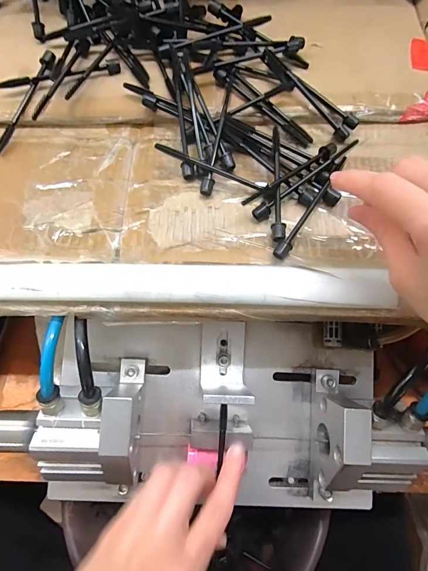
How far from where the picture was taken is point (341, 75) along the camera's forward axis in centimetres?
30.1

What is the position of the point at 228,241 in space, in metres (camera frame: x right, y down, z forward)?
(0.011, -0.033, 0.249)

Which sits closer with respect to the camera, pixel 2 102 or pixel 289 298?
pixel 289 298

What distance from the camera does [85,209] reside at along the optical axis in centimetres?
25.9

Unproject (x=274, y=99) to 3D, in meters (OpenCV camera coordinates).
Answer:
(0.052, -0.161, 0.293)

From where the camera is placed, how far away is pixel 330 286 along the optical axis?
223 millimetres

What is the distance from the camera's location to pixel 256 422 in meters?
0.297

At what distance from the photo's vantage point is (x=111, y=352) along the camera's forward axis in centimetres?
29.6

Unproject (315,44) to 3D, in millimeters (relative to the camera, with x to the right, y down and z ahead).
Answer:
(94, -223, 313)

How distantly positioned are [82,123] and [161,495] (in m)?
0.287

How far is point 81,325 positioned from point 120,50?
24.5 centimetres

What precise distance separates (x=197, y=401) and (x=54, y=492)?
0.453 feet

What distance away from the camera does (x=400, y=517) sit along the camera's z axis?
1.416ft

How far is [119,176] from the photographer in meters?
0.272

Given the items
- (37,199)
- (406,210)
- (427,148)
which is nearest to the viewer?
(406,210)

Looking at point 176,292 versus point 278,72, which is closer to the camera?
point 176,292

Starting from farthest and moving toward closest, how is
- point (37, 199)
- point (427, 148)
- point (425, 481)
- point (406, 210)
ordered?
point (425, 481) > point (427, 148) > point (37, 199) > point (406, 210)

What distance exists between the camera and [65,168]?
0.897 ft

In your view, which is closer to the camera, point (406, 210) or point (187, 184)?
point (406, 210)

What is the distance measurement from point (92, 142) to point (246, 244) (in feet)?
0.523

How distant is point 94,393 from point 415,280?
207mm

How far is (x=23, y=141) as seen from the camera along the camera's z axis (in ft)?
0.931

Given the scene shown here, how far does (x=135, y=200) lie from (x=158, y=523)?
21.6 centimetres
